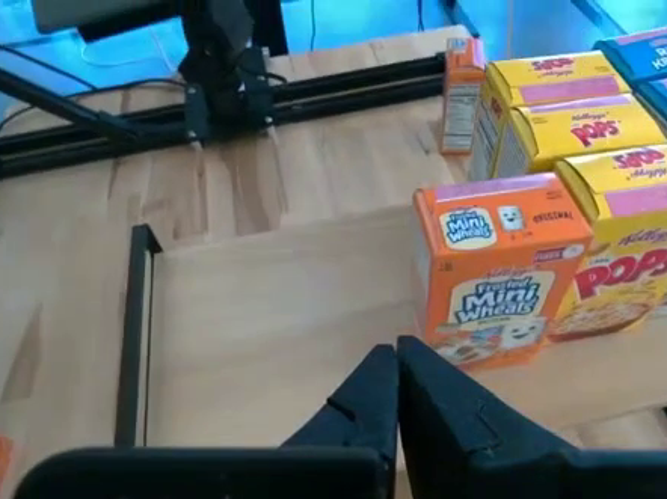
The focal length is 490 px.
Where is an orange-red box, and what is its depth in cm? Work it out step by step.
Position in the image: (464, 52)
Edge pixels: (459, 153), (467, 38)
Apparent size = √((467 - 459)² + (153 - 38)²) = 115 px
True size ≈ 13.7 cm
Depth = focal length · true size / apparent size = 490 · 13.7 / 115 = 58.4 cm
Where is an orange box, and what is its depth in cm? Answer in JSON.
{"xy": [503, 226], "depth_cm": 21.7}
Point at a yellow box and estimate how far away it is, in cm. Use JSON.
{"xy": [544, 80], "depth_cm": 28.0}
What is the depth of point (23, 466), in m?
0.435
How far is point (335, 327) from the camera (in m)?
0.332
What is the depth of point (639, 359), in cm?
30.6
